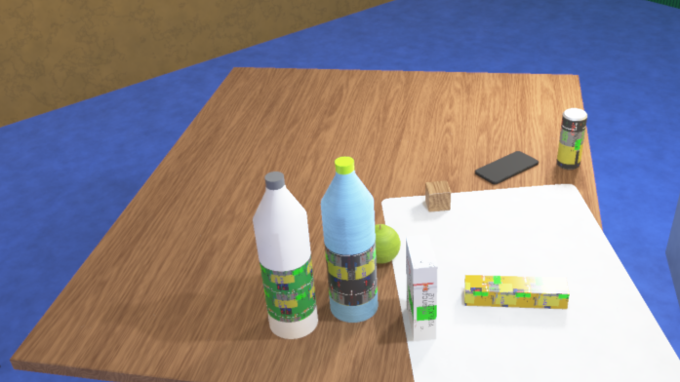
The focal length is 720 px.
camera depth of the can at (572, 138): 162 cm
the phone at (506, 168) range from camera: 167 cm
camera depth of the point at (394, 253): 139 cm
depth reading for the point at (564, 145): 163 cm
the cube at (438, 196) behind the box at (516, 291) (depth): 26 cm
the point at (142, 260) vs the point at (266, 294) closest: the point at (266, 294)
